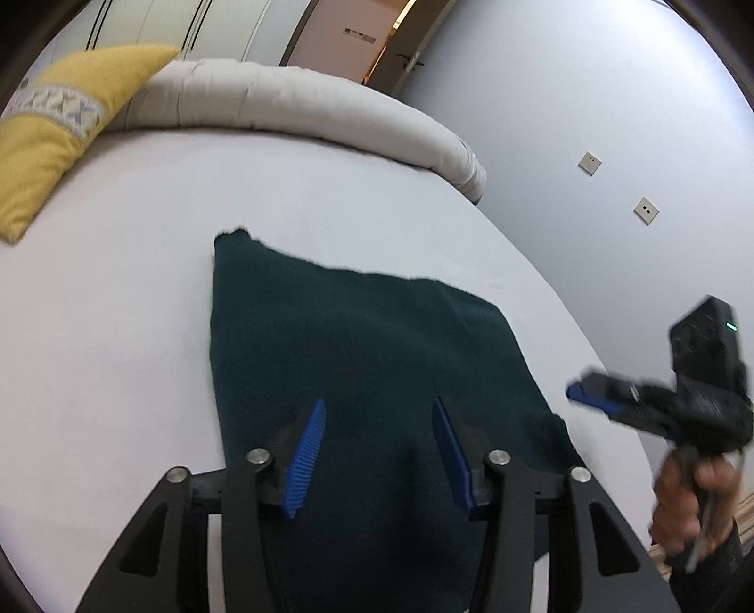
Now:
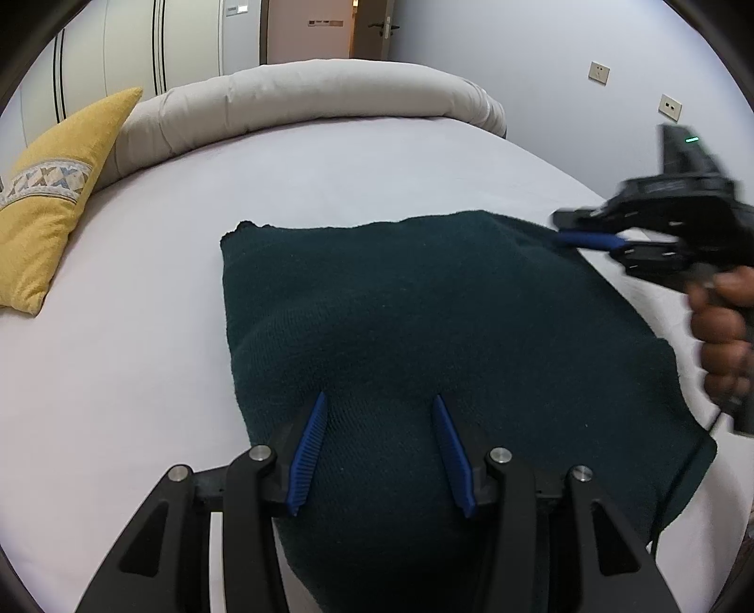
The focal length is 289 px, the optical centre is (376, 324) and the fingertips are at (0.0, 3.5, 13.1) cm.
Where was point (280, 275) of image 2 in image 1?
[263, 287]
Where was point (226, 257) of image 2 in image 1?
[219, 254]
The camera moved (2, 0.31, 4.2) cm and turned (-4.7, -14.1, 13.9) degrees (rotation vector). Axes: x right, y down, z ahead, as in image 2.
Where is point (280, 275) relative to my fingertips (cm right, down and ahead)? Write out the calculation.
In image 1: (263, 287)
Lens distortion: too large to triangulate
Depth by eye ≈ 15.6 cm
Right of the camera ≈ -5.5 cm
Down from the camera ≈ -2.8 cm
From the fingertips = (right, down, depth) - fingertips = (-5.5, -2.8, 15.6) - (0.0, 3.5, 13.1) = (-5.5, -6.3, 2.5) cm
If I closed now, would that point be between the fingertips? no
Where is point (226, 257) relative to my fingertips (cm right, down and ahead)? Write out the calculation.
In image 1: (219, 254)
Lens distortion: too large to triangulate
Depth by eye ≈ 17.8 cm
Right of the camera ≈ -10.4 cm
Down from the camera ≈ -4.7 cm
From the fingertips = (right, down, depth) - fingertips = (-10.4, -4.7, 17.8) - (0.0, 3.5, 13.1) = (-10.4, -8.2, 4.7) cm
If I closed now, would that point be between the fingertips? no
